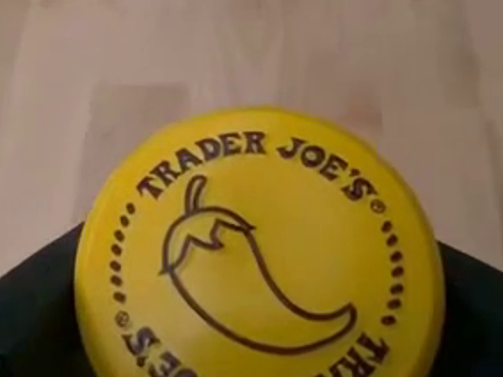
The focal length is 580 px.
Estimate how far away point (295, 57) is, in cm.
29.0
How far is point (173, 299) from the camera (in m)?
0.075
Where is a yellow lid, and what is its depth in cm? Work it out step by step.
Pixel: (258, 271)
Opposite edges: (75, 286), (441, 286)
Span in the image = 441 - 75 = 366 px
Real span ≈ 4.8 cm
Distance from the camera = focal length × real span / span in the image = 580 × 4.8 / 366 = 7.6 cm
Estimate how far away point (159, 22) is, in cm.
31.0
